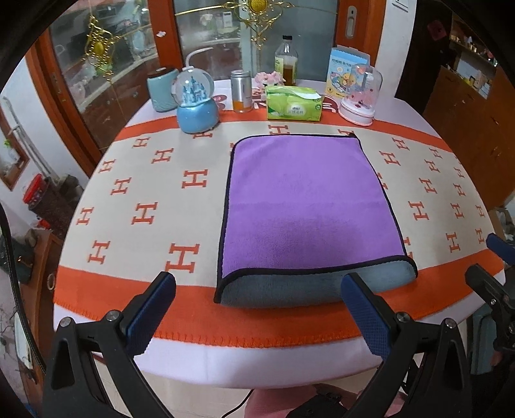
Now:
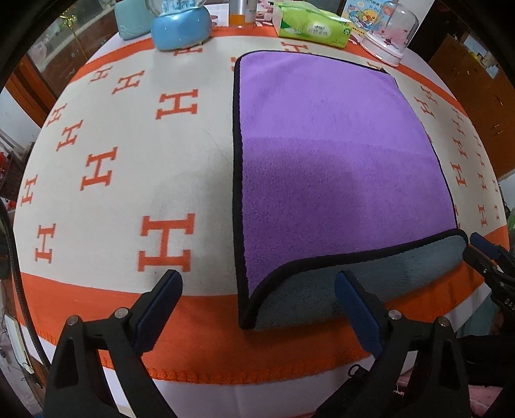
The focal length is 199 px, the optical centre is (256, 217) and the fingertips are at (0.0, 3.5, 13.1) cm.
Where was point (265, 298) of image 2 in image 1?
[226, 284]
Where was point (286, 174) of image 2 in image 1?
[251, 225]
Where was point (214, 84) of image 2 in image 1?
[217, 165]
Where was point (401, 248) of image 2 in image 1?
[330, 269]
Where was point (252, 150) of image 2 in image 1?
[234, 211]
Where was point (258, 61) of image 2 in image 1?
[247, 147]
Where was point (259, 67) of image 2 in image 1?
[247, 152]
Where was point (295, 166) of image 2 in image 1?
[257, 220]
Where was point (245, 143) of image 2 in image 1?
[230, 207]
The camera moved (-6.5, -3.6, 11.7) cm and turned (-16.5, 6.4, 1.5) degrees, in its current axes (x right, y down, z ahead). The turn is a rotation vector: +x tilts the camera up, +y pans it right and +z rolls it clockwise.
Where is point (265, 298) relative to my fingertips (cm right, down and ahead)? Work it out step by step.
Match in image 1: (226, 284)
Lens distortion: small
Corrected for the turn = (226, 284) rotated by (16.5, -6.4, -1.5) degrees = (206, 226)
Disparity in y = 226 - 298 = -72 px
Pixels from centre = 226 - 217 = 9 px
Depth = (focal length * move down - pixels from centre * move ahead) / disparity = (199 * (-3.6) - 9 * 11.7) / (-72) = (-716.4 - 105.3) / (-72) = -821.7 / (-72) = 11.4 cm
Right of the camera ≈ 0.5 cm
Down from the camera ≈ 4.9 cm
From the fingertips = (right, down, depth) - fingertips = (0.5, 4.9, 11.4) - (0.0, 3.5, 13.1) = (0.5, 1.4, -1.7) cm
Between the fingers? yes
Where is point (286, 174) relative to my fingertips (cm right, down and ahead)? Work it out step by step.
Match in image 1: (251, 225)
Lens distortion: small
Corrected for the turn = (251, 225) rotated by (16.5, -6.4, -1.5) degrees = (227, 167)
Disparity in x = 227 - 286 = -59 px
Pixels from centre = 227 - 256 = -29 px
Depth = (focal length * move right - pixels from centre * move ahead) / disparity = (199 * (-6.5) - (-29) * 11.7) / (-59) = (-1293.5 - (-339.3)) / (-59) = -954.2 / (-59) = 16.2 cm
Right of the camera = (x - centre x) * depth / focal length = (286 - 256) * 16.2 / 199 = 2.4 cm
Down from the camera = (y - centre y) * depth / focal length = (174 - 217) * 16.2 / 199 = -3.5 cm
From the fingertips = (right, down, depth) - fingertips = (2.4, -3.5, 16.2) - (0.0, 3.5, 13.1) = (2.4, -7.0, 3.1) cm
Between the fingers? no
